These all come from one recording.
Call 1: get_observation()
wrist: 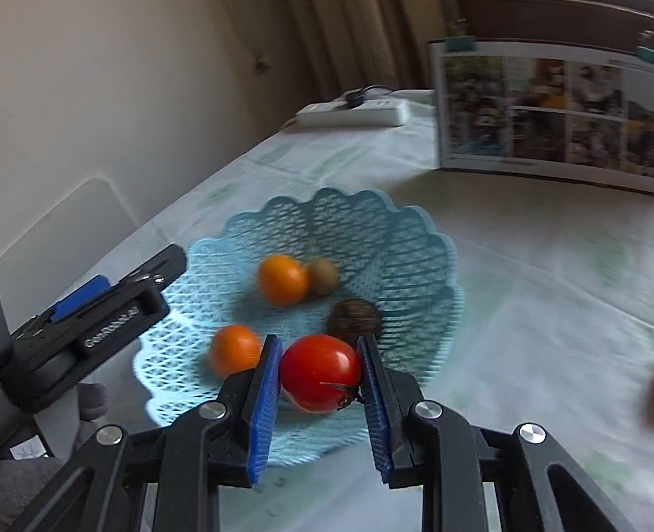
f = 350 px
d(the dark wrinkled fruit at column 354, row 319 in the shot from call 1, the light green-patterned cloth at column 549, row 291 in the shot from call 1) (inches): 5.7
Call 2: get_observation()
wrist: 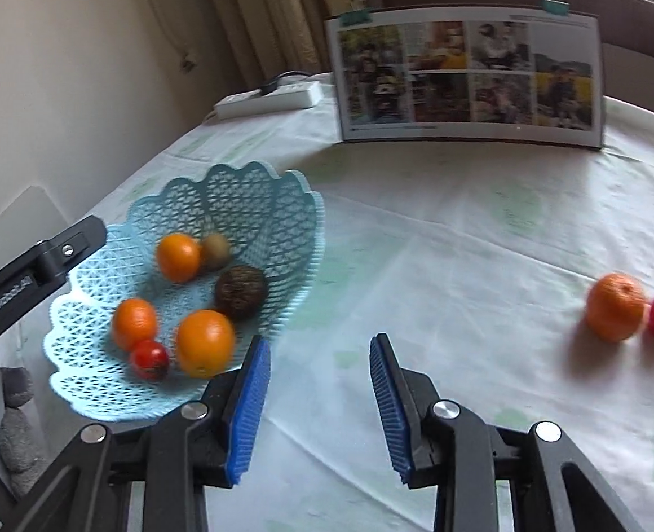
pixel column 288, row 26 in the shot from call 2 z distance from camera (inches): 25.3
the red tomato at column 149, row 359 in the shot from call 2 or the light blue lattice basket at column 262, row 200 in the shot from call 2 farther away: light blue lattice basket
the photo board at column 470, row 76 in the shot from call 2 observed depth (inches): 11.2
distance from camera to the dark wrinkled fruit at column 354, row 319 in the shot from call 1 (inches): 8.6
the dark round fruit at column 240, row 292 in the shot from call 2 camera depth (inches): 8.4
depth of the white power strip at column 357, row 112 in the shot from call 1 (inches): 19.3
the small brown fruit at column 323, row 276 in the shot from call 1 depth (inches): 10.2
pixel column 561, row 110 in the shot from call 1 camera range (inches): 10.2
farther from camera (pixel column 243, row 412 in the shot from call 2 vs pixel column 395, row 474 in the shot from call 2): pixel column 395, row 474 in the shot from call 2
